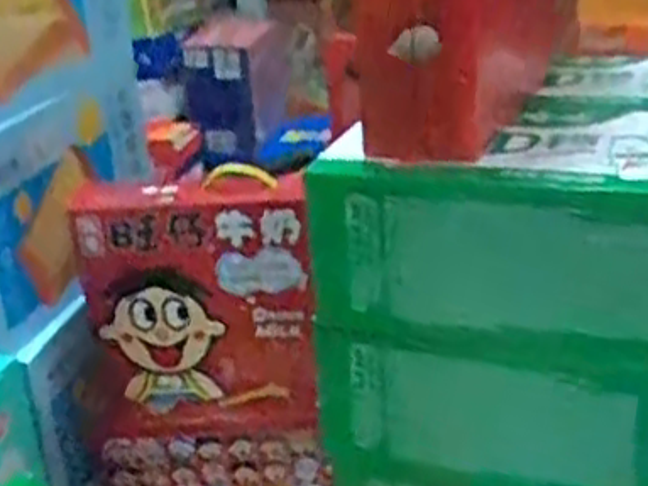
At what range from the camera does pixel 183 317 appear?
124.0 cm

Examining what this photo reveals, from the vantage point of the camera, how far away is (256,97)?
2.42m

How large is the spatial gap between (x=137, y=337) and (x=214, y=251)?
0.543ft

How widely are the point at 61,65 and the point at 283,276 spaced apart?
351mm

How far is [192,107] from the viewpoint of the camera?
7.704ft

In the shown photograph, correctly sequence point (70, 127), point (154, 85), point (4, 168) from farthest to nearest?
point (154, 85)
point (70, 127)
point (4, 168)

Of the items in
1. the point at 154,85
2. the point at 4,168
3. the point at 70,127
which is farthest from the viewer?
the point at 154,85

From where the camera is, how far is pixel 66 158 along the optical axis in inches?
47.42

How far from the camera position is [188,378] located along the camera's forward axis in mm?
1279

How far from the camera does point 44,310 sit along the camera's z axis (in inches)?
47.63

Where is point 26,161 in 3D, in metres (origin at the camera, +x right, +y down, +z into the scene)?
(-0.319, -0.087, 1.110)

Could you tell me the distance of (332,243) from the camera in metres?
0.90

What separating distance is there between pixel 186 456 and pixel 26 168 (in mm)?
411

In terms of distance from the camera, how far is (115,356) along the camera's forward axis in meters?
1.27

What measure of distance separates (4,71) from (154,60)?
3.814ft

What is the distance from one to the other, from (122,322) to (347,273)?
1.430 ft

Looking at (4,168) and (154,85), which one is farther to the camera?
(154,85)

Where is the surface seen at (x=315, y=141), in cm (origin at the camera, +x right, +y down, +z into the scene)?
(-2.1, -25.7, 259.6)

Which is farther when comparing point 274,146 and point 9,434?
point 274,146

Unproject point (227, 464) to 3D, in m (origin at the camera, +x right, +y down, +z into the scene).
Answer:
(-0.119, 0.274, 1.275)

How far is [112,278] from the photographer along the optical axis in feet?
3.99

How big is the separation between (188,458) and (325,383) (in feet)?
1.20
